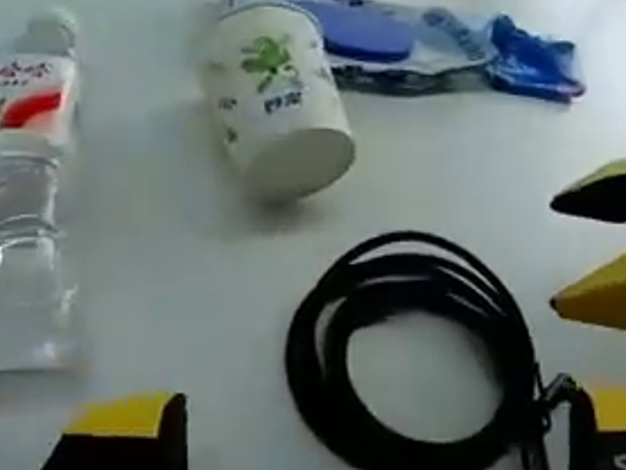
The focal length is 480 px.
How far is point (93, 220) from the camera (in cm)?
17.8
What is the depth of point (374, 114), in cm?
30.2
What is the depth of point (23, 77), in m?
0.143
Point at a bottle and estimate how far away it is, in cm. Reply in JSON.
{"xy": [10, 292], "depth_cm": 12.2}
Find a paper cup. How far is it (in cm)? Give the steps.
Pixel: (270, 89)
Endpoints: (217, 120), (333, 82)
Apparent size = √((333 − 217)² + (120 − 82)²) = 122 px
Real size ≈ 5.4 cm
Distance = focal length × real size / apparent size = 480 × 5.4 / 122 = 21.2 cm
